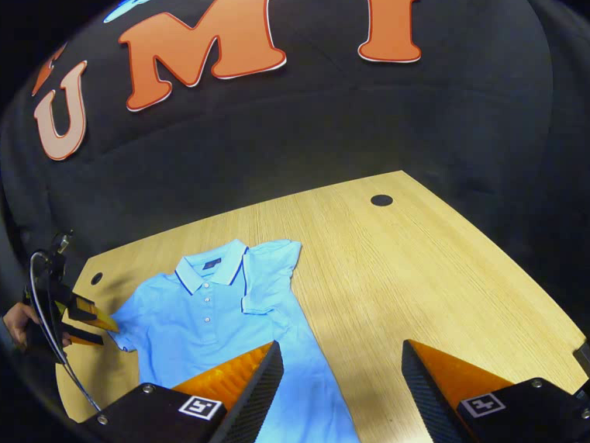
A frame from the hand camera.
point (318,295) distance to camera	0.36m
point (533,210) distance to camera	0.48m
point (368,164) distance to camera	0.62m
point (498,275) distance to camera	0.29m
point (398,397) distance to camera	0.20m
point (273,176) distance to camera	0.61m
